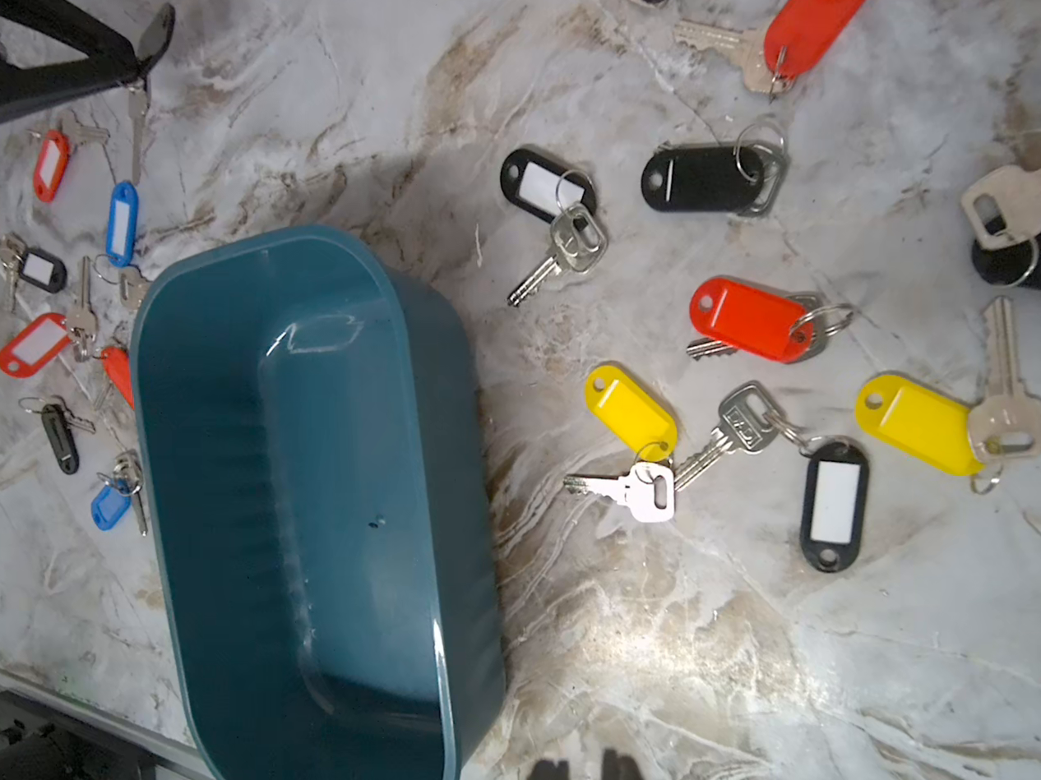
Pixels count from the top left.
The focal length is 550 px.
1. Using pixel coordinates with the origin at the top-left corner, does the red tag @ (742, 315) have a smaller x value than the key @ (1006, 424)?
Yes
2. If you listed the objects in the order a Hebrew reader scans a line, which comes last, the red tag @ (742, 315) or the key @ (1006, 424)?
The red tag
